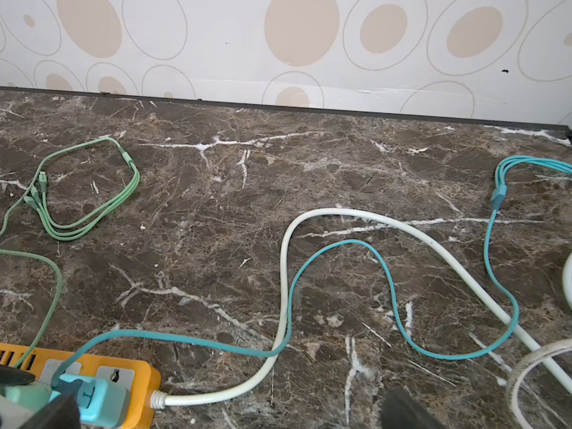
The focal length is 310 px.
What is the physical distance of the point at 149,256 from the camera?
33.6cm

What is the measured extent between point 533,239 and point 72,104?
2.234 ft

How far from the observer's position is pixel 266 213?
1.266 feet

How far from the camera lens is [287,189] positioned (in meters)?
0.411

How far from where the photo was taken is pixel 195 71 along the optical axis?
51.6 centimetres

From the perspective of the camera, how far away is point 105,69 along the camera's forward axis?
1.693 feet

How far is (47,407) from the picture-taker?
2.78 inches

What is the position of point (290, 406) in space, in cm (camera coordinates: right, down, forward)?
(0.2, 15.8, 26.6)

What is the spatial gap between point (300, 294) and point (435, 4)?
0.383 m

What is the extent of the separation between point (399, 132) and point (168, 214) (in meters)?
0.346

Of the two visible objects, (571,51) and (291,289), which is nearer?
(291,289)

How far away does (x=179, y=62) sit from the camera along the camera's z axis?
507mm

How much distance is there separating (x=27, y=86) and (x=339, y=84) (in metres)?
0.596

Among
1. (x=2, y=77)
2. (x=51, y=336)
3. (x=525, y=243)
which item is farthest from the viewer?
(x=2, y=77)

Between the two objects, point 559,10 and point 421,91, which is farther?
point 421,91

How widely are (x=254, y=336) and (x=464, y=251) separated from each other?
0.248 m

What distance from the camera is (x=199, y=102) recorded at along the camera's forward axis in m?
0.517

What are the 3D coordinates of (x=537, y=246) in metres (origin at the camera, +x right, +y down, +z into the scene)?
(0.266, 0.035, 0.388)

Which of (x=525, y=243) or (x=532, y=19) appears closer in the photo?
(x=525, y=243)

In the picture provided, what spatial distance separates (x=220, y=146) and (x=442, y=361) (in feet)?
1.171

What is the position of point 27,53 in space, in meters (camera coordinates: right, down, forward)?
(-0.471, -0.276, 0.498)

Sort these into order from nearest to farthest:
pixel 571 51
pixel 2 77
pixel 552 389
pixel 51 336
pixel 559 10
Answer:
pixel 51 336, pixel 552 389, pixel 559 10, pixel 571 51, pixel 2 77

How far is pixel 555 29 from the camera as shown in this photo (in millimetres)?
456
